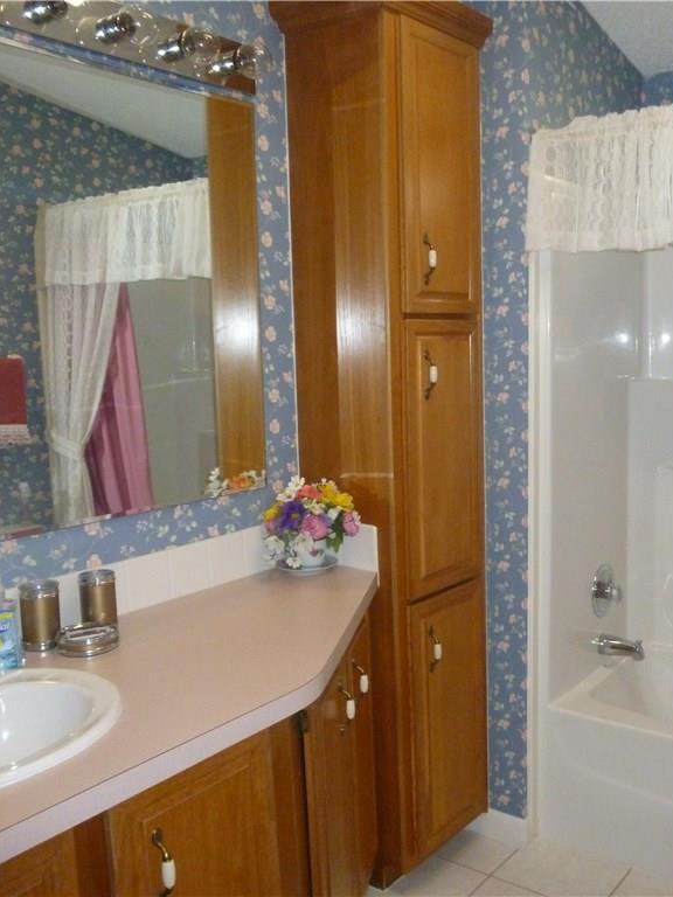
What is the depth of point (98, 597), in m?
1.71
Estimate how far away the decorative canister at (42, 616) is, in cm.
165.9
